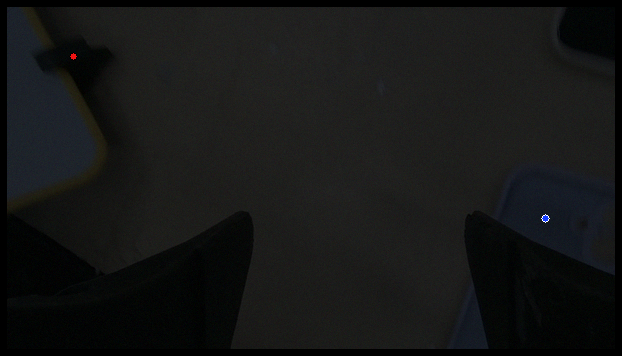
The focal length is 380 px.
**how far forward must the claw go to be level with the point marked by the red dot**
about 5.2 in

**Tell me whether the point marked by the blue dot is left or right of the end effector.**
right

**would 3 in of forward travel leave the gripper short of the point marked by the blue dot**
no

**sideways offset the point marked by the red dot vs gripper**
left: 7.3 in

